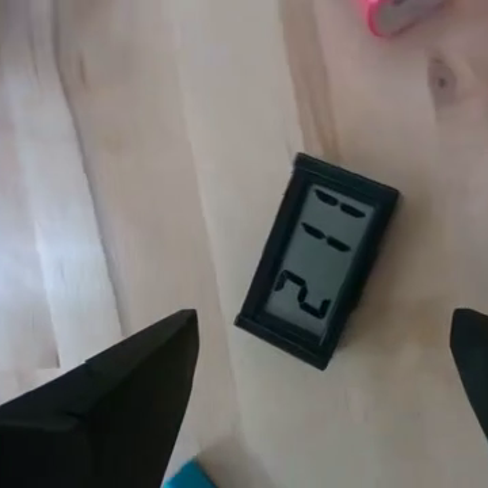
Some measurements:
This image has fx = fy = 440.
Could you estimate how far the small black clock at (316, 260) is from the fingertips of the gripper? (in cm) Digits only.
3.5
